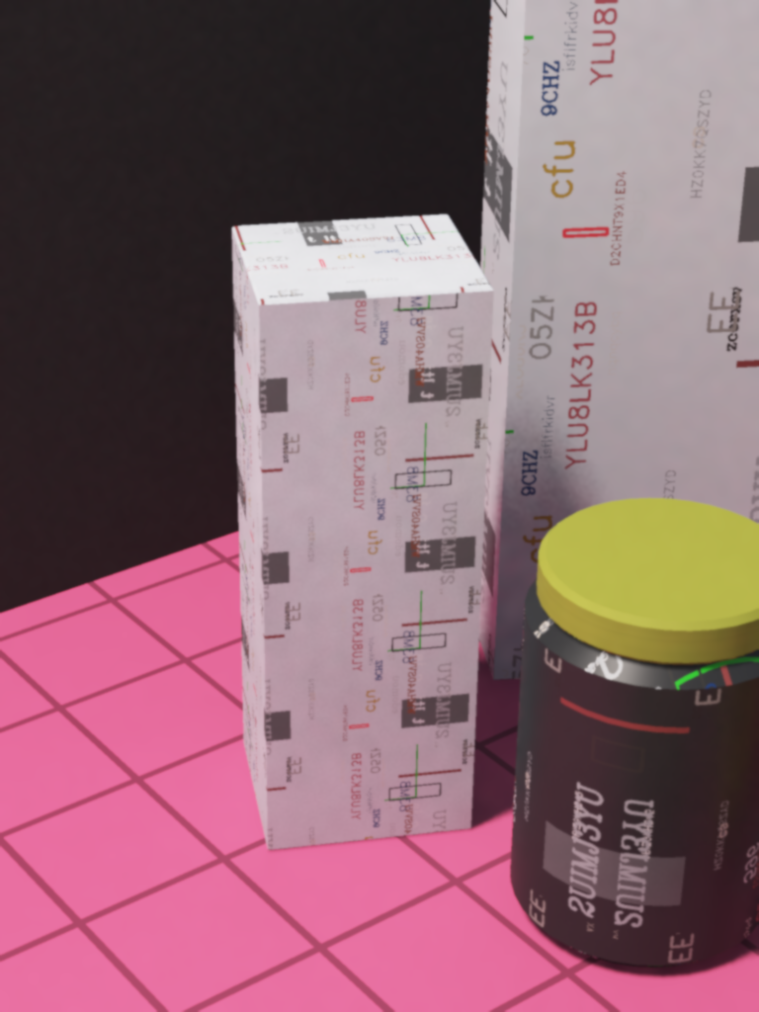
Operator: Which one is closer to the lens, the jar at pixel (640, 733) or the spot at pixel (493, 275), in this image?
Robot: the jar at pixel (640, 733)
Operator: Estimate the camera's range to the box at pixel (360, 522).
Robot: 64.9 cm
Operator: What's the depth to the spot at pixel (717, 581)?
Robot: 61.2 cm
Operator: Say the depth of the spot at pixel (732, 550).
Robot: 62.9 cm
